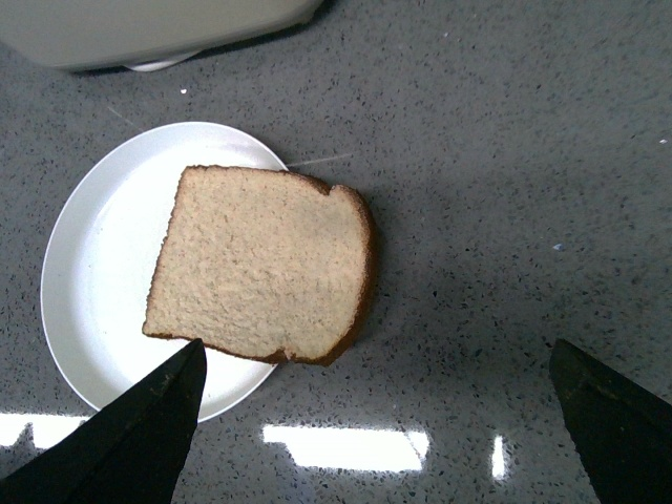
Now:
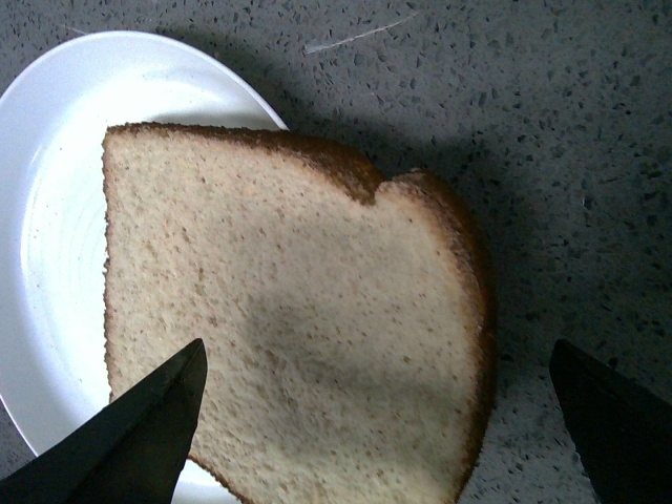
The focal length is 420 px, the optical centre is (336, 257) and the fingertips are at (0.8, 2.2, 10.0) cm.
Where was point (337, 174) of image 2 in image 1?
[314, 183]
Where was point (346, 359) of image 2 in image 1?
[308, 266]
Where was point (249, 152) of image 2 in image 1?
[274, 174]
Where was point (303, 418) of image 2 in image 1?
[282, 300]
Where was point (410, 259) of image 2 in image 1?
[341, 217]
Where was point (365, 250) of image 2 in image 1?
[323, 215]
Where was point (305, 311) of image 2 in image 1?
[290, 246]
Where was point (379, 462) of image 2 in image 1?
[320, 314]
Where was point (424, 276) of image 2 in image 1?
[347, 224]
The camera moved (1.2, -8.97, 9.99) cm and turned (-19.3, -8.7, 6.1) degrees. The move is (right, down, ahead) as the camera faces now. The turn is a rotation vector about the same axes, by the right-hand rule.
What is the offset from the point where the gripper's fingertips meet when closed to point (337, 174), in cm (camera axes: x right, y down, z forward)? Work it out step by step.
Match in image 1: (314, 183)
Lens distortion: small
Without the rotation = (314, 183) rotated by (19.3, 8.7, -6.1) degrees = (363, 21)
Parallax in y = 21 − 174 = -153 px
Pixels from centre = 21 − 257 = -236 px
Depth = (focal length × move down − pixels from centre × move ahead) ÷ parallax = (420 × (-8.97) − (-236) × 9.99) ÷ (-153) = (-3767.4 − (-2357.64)) ÷ (-153) = -1409.76 ÷ (-153) = 9.2 cm
Right of the camera = (x − centre x) × depth ÷ focal length = (337 − 336) × 9.2 ÷ 420 = 0.0 cm
Down from the camera = (y − centre y) × depth ÷ focal length = (174 − 257) × 9.2 ÷ 420 = -1.8 cm
Offset = (right, down, depth) − fingertips = (0.0, -1.8, 9.2) − (0.8, 2.2, 10.0) = (-0.8, -4.0, -0.8) cm
Is that point where the fingertips would close? no
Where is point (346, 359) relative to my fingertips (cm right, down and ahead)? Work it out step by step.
Match in image 1: (308, 266)
Lens distortion: small
Without the rotation = (308, 266) rotated by (19.3, 8.7, -6.1) degrees = (366, 119)
Parallax in y = 119 − 359 = -240 px
Pixels from centre = 119 − 257 = -138 px
Depth = (focal length × move down − pixels from centre × move ahead) ÷ parallax = (420 × (-8.97) − (-138) × 9.99) ÷ (-240) = (-3767.4 − (-1378.62)) ÷ (-240) = -2388.78 ÷ (-240) = 10.0 cm
Right of the camera = (x − centre x) × depth ÷ focal length = (346 − 336) × 10.0 ÷ 420 = 0.2 cm
Down from the camera = (y − centre y) × depth ÷ focal length = (359 − 257) × 10.0 ÷ 420 = 2.4 cm
Offset = (right, down, depth) − fingertips = (0.2, 2.4, 10.0) − (0.8, 2.2, 10.0) = (-0.6, 0.2, 0.0) cm
Is that point where the fingertips would close? yes
